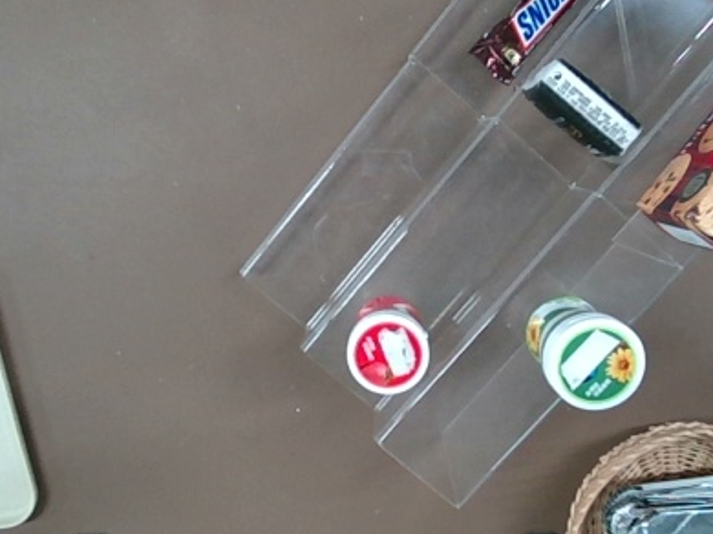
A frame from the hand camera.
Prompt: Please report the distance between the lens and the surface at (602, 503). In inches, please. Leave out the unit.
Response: 24.4

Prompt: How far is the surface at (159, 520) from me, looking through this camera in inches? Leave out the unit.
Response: 26.5

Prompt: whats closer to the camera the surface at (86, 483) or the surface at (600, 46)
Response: surface at (600, 46)

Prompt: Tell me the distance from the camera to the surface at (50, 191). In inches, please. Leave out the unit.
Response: 24.9

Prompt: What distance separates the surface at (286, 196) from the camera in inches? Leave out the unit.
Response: 24.5

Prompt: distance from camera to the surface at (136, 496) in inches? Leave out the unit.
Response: 26.5

